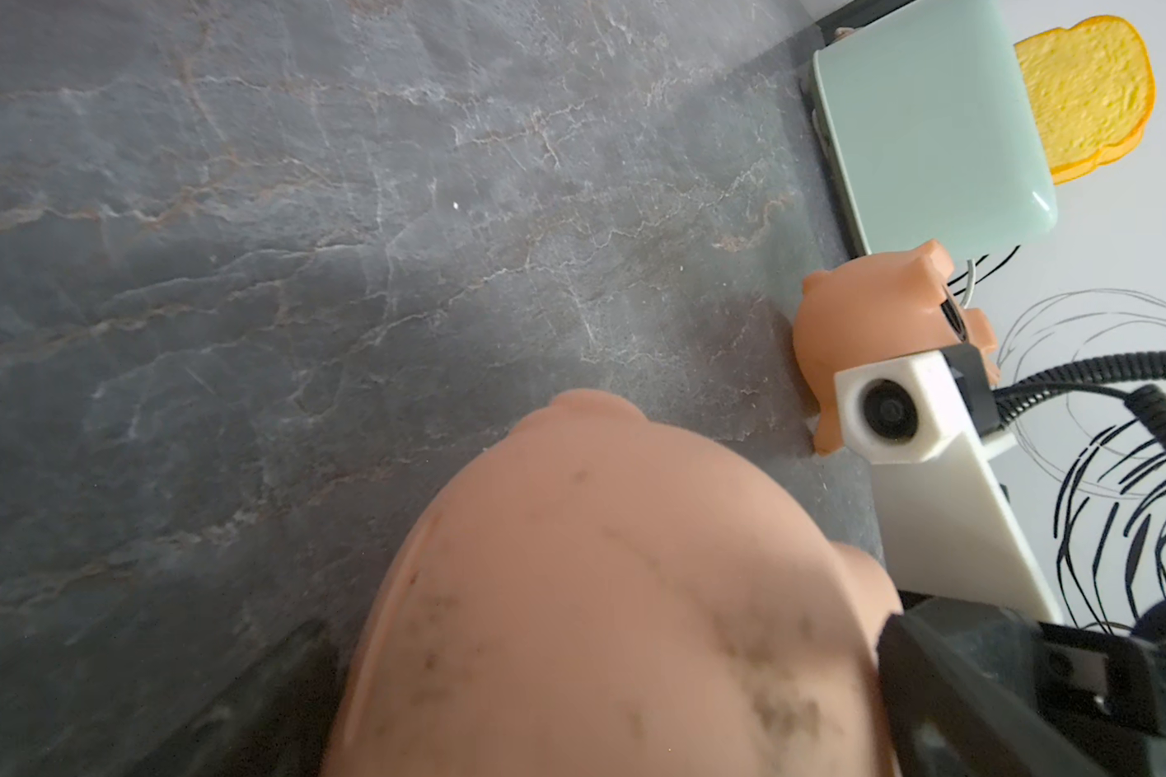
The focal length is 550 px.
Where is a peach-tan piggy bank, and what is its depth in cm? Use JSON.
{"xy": [621, 634], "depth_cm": 7.4}
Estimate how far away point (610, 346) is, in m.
0.22
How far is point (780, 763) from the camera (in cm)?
7.0
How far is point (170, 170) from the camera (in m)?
0.12
